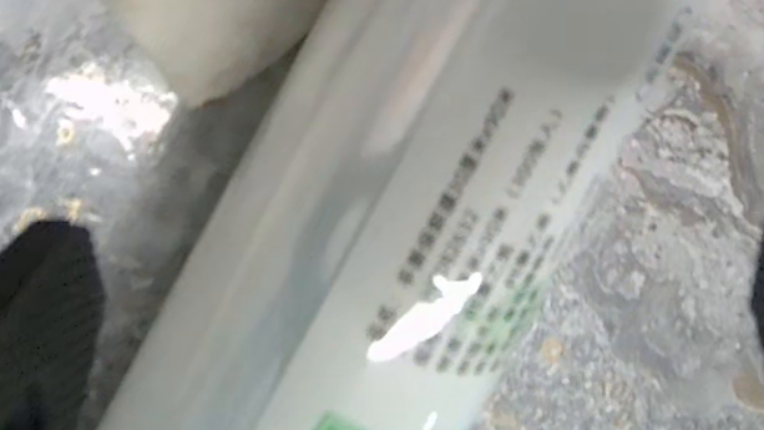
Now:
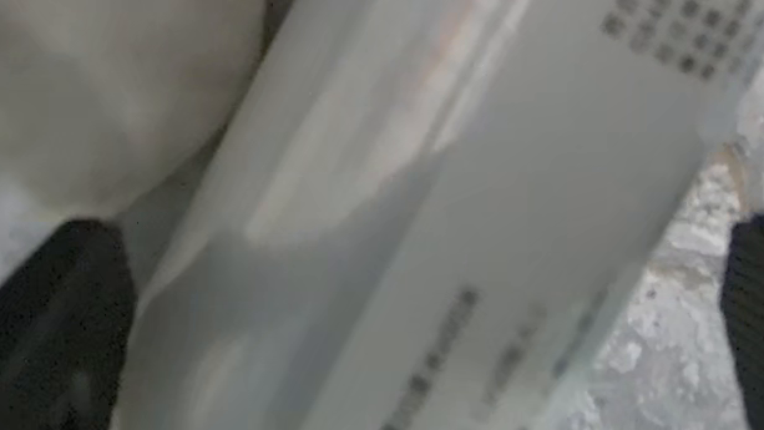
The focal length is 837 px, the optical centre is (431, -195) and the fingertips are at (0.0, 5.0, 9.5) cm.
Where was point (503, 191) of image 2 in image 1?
[533, 20]
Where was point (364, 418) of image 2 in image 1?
[428, 186]
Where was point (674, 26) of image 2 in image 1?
out of view
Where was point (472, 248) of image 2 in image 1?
[511, 62]
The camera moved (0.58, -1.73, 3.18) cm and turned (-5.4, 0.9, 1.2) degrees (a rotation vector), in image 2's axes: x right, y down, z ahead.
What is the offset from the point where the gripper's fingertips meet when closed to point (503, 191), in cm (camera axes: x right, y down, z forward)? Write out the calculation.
Match in image 1: (533, 20)
Lens distortion: small
Without the rotation = (533, 20) rotated by (5.4, -0.9, -1.2) degrees = (521, -65)
Shift in y = -65 − 191 = -256 px
Pixels from centre = -65 − (-195) = 130 px
Depth = (focal length × move down − pixels from centre × move ahead) / shift = (837 × (-1.73) − 130 × 3.18) / (-256) = (-1448.01 − 413.4) / (-256) = -1861.41 / (-256) = 7.3 cm
Right of the camera ≈ 0.6 cm
Down from the camera ≈ 3.1 cm
Offset = (right, down, depth) − fingertips = (0.6, 3.1, 7.3) − (0.0, 5.0, 9.5) = (0.6, -1.9, -2.2) cm
Would closing now pinch that exact spot? no
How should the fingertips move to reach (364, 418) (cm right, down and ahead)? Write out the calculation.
Match in image 1: (428, 186)
Lens distortion: small
Without the rotation = (428, 186) rotated by (5.4, -0.9, -1.2) degrees = (422, 95)
Shift in y = 95 − 418 = -323 px
Pixels from centre = 95 − (-195) = 290 px
Depth = (focal length × move down − pixels from centre × move ahead) / shift = (837 × (-1.73) − 290 × 3.18) / (-323) = (-1448.01 − 922.2) / (-323) = -2370.21 / (-323) = 7.3 cm
Right of the camera ≈ -0.6 cm
Down from the camera ≈ 5.0 cm
Offset = (right, down, depth) − fingertips = (-0.6, 5.0, 7.3) − (0.0, 5.0, 9.5) = (-0.6, 0.0, -2.2) cm
Would closing now pinch that exact spot? yes
